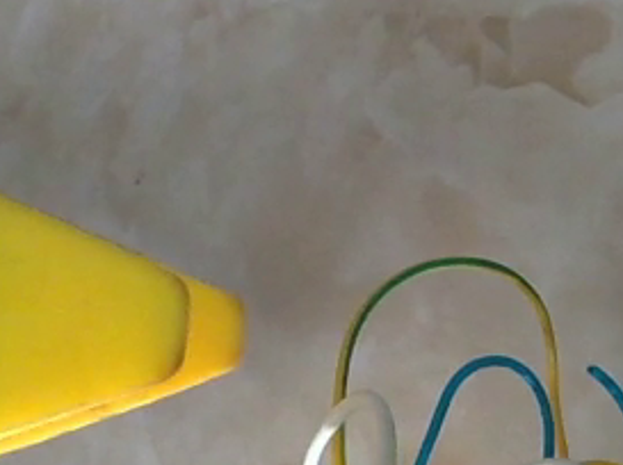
In this image, the depth of the spot at pixel <12, 74> is roughly 41.1 cm.
Seen from the camera, the spot at pixel <386, 397> lies at a depth of 22.9 cm.
Looking through the camera, the spot at pixel <179, 413> is about 27.5 cm away.
The depth gap between the spot at pixel <165, 327> and the farther spot at pixel <300, 302> is 13.4 cm.
Depth-wise, of the spot at pixel <395, 267> and the spot at pixel <594, 263>, the nearer is the spot at pixel <594, 263>.
Taking depth into account, the spot at pixel <395, 267> and the spot at pixel <179, 413> are 8.4 cm apart.
